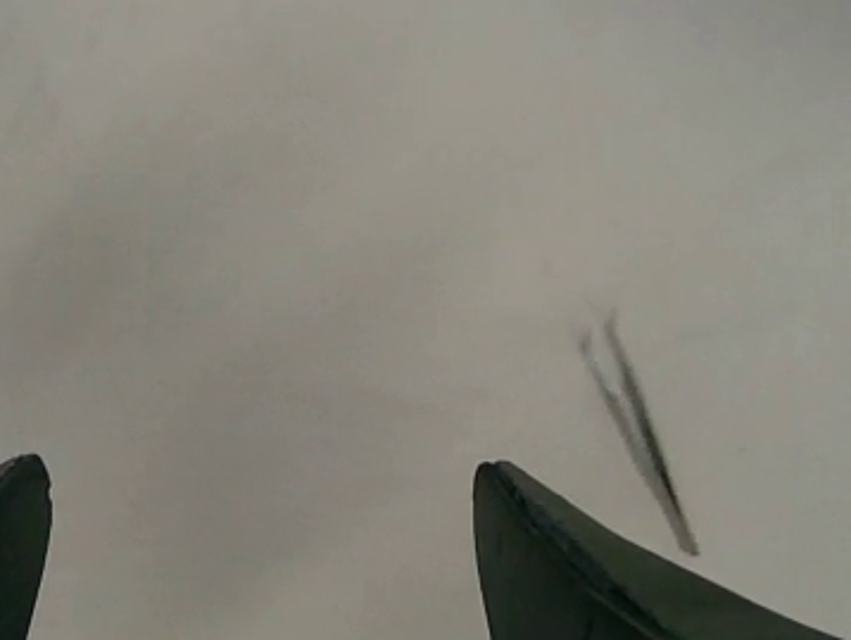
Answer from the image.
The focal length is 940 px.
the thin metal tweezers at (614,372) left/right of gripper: right
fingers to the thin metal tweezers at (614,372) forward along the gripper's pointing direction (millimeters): 156
